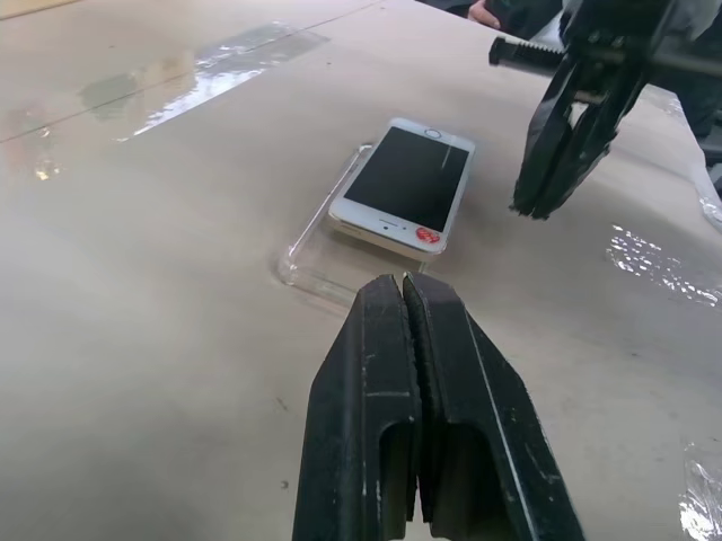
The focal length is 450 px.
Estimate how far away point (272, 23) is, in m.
0.41
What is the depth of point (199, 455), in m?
0.12
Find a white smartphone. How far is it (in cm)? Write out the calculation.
Pixel: (397, 203)
Opposite edges: (355, 169), (458, 205)
Apparent size = √((458 - 355)² + (205 - 169)²) = 109 px
True size ≈ 5.7 cm
Distance from the camera = focal length · true size / apparent size = 450 · 5.7 / 109 = 23.5 cm
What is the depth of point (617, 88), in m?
0.17
